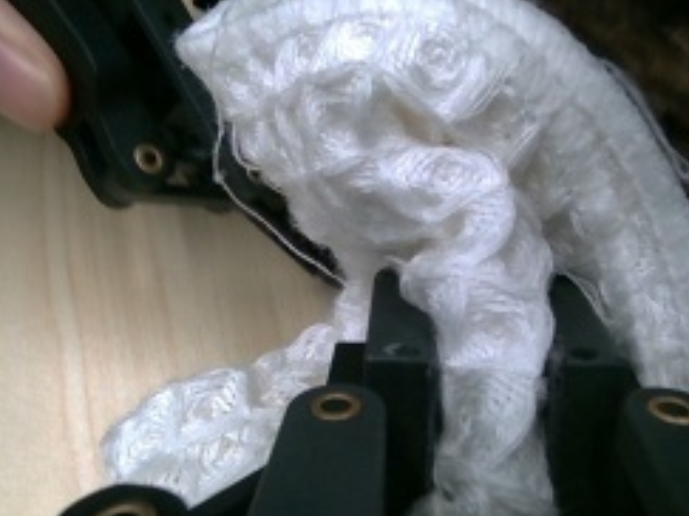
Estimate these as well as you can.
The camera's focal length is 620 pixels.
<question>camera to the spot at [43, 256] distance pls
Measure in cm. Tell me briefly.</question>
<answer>Approximately 17.6 centimeters.</answer>
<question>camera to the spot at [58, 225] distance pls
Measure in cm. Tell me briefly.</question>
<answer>Depth: 18.2 centimeters.</answer>
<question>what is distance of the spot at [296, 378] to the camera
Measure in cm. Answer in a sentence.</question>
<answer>The camera is 10.0 centimeters from the spot at [296, 378].</answer>
